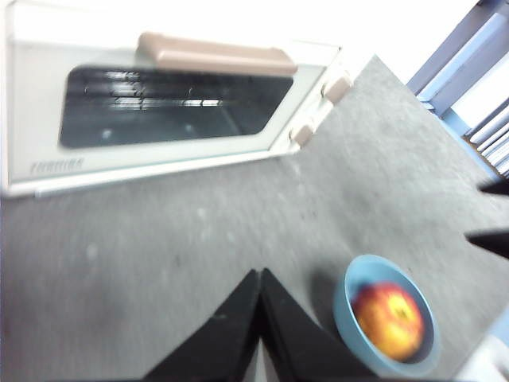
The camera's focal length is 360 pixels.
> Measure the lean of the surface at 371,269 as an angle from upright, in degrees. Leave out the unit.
22
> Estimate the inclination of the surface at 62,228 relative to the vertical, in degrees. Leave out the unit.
90
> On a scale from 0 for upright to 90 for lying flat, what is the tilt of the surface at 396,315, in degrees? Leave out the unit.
70
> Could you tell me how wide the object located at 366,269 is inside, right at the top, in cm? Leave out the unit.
11.8
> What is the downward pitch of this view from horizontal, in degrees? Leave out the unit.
42
